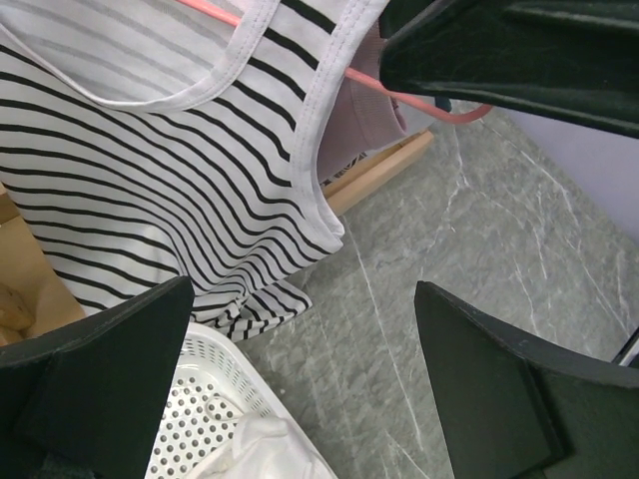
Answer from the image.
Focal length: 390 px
Input: To put the white cloth at x=265, y=449 where the striped fabric at x=161, y=129 is, should it go right or left in the photo?
(A) left
(B) right
Output: (A) left
Input: In the image, going from the striped fabric at x=161, y=129 to the white cloth at x=265, y=449, is the direction up or down?
(A) up
(B) down
Output: (B) down
